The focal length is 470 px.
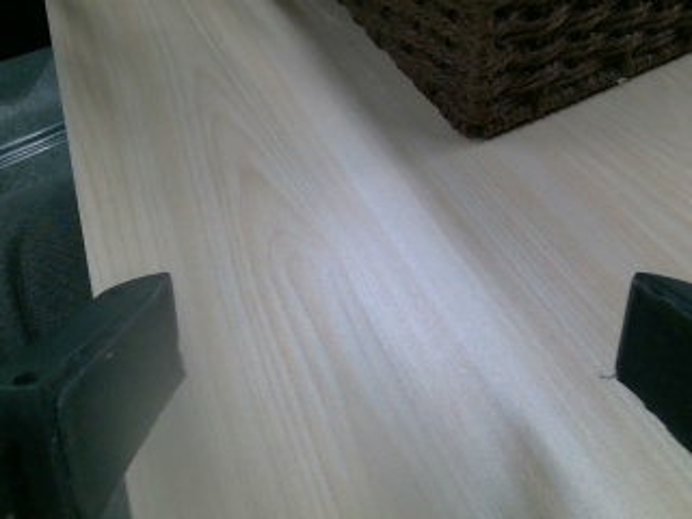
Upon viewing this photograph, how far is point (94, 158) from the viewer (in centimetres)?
21.5

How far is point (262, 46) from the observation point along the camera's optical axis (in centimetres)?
24.9

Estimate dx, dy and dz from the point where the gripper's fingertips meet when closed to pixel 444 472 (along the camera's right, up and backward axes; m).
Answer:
(0.016, -0.050, -0.015)

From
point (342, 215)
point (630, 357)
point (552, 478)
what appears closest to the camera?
point (630, 357)

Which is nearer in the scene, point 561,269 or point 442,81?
point 561,269

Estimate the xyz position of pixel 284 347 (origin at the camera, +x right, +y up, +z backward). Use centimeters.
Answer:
(-2.0, -2.9, -15.3)

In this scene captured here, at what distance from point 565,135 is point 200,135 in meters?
0.159

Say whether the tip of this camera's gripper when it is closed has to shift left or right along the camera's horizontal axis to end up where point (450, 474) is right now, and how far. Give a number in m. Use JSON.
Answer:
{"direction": "right", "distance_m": 0.018}

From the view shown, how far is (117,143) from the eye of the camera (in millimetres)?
219

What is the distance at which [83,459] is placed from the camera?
0.201 ft

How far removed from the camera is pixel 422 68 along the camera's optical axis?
0.664ft

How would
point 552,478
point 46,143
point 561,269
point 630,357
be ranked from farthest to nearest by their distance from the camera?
point 46,143, point 561,269, point 552,478, point 630,357

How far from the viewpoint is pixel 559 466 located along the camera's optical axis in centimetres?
12.4

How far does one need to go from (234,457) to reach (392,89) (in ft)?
0.549

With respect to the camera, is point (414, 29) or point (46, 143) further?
point (46, 143)

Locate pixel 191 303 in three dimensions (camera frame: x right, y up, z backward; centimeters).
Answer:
(-5.4, -1.6, -16.6)

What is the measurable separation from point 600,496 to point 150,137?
220 mm

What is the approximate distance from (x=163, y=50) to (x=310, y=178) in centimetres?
13.6

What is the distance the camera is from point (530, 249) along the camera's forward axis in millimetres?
162

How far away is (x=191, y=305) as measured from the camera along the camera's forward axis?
0.166 m

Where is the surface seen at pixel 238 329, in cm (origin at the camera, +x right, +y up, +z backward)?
(-3.6, -2.4, -15.9)

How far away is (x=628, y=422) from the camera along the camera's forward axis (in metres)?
0.128

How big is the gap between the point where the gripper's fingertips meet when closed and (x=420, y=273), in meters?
0.052

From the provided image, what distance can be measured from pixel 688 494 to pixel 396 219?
0.117 m

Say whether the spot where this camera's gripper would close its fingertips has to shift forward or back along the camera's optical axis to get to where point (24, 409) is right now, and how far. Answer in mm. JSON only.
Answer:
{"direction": "back", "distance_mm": 57}

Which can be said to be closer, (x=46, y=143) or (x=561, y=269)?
(x=561, y=269)

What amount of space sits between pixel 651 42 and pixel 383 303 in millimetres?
162
